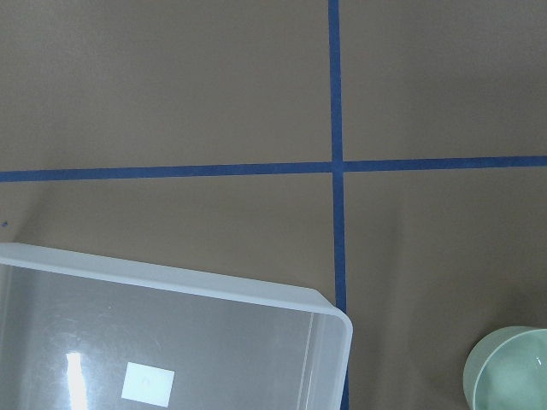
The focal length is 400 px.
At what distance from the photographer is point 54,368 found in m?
0.370

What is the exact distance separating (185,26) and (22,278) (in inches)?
11.06

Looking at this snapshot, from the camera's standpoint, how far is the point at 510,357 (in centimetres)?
36.7

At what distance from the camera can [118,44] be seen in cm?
37.0

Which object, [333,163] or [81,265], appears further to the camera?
[333,163]

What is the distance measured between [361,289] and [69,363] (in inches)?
11.07

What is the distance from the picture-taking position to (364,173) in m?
0.368

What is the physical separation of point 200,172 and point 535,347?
350mm

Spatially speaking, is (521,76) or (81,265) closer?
(81,265)

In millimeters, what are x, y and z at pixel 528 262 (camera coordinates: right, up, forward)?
(236, -51, 367)

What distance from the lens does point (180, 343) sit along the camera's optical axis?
1.214ft

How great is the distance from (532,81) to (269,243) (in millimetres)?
285

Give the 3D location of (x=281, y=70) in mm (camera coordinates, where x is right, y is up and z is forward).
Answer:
(7, 127, 368)

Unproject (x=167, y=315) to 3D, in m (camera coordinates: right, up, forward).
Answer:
(-0.099, -0.101, 0.370)

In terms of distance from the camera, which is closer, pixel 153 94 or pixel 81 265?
pixel 81 265

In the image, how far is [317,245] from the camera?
36.9 cm

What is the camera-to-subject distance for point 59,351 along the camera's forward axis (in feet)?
1.213

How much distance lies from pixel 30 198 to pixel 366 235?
316 millimetres

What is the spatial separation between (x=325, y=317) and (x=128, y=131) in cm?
25.0

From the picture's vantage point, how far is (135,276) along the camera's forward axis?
0.303 metres

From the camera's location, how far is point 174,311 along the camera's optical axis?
1.213 feet
